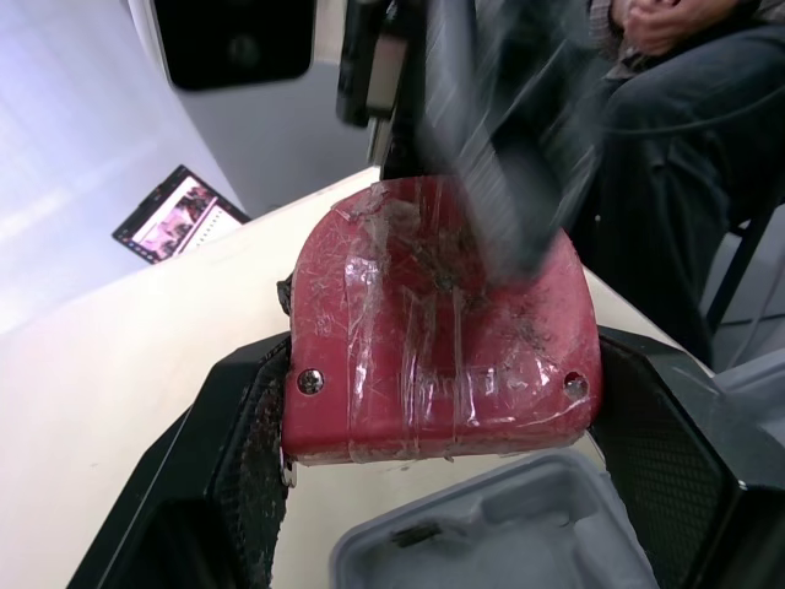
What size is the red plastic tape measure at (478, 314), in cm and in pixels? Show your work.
Actual span ≈ 5.4 cm
Edge pixels: (291, 325), (593, 308)
Span in pixels = √((593 - 291)² + (325 - 308)²) = 302 px
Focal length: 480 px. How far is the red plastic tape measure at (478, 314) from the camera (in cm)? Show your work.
Depth = focal length × actual span / span in pixels = 480 × 5.4 / 302 = 8.6 cm
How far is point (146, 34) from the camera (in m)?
0.113
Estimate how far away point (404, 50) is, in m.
0.106
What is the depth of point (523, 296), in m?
0.088
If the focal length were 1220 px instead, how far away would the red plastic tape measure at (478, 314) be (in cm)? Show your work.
Depth = focal length × actual span / span in pixels = 1220 × 5.4 / 302 = 21.8 cm
